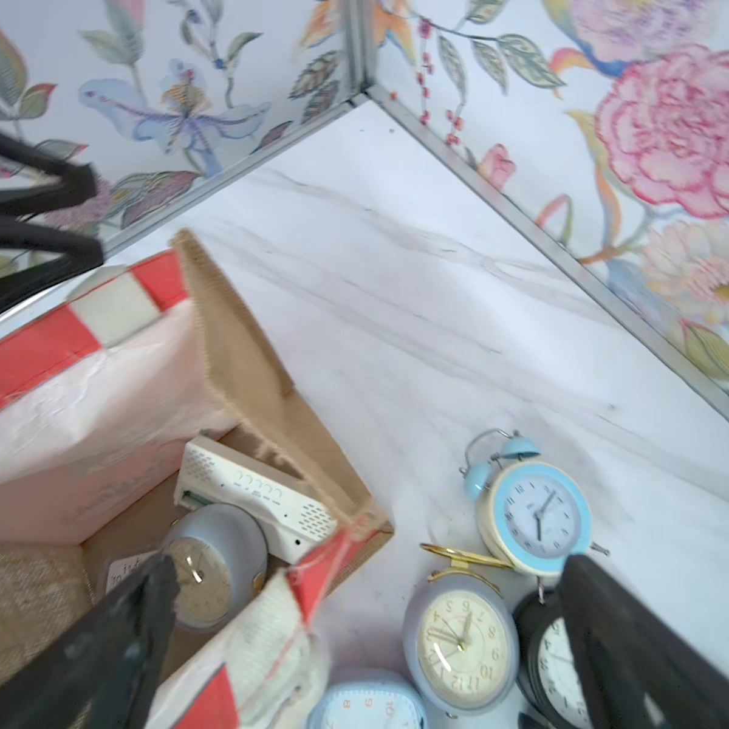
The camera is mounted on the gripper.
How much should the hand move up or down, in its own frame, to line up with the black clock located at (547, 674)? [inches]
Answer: Down: 9.6 in
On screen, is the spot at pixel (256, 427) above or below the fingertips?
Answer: Above
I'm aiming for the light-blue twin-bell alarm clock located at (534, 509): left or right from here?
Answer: Right
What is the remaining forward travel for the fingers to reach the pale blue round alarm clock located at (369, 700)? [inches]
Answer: About 3.9 in
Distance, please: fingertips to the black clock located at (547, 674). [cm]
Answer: About 29.8 cm
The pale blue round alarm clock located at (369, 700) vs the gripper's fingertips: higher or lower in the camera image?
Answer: Lower
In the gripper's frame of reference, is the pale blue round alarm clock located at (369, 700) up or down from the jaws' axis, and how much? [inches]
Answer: Down: 10.4 in
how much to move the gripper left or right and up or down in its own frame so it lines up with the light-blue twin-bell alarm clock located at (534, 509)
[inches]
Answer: Right: 5.3 in; down: 6.7 in
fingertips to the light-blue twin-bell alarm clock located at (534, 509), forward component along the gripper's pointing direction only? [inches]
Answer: About 7.1 in
